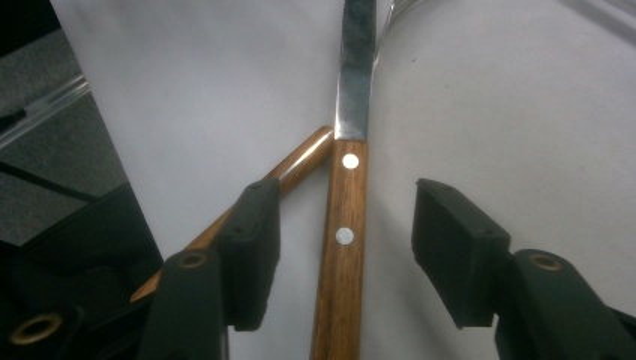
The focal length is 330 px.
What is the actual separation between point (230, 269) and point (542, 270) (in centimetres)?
6.2

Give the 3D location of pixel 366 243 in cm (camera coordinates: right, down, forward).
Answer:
(1.9, 2.4, 12.5)

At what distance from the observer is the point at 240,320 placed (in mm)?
73

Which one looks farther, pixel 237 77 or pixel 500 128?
pixel 237 77

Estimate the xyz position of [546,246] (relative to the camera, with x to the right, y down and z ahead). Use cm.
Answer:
(8.2, 2.3, 11.5)

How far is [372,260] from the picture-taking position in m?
0.12

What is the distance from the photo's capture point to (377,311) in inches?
4.55

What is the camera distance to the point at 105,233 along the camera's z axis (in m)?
0.29

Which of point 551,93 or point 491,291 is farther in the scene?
point 551,93

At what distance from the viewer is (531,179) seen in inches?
4.88

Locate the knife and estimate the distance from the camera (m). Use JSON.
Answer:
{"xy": [344, 225], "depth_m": 0.113}

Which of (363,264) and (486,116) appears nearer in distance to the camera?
(363,264)

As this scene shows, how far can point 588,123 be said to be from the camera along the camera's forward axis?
0.421ft

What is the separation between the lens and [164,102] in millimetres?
165

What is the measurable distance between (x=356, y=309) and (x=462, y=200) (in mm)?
49

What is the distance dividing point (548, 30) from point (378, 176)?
104mm

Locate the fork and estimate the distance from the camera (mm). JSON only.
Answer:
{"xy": [390, 18], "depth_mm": 162}

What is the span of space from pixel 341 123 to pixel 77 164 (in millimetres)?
1158

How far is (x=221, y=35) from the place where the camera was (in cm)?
17.6
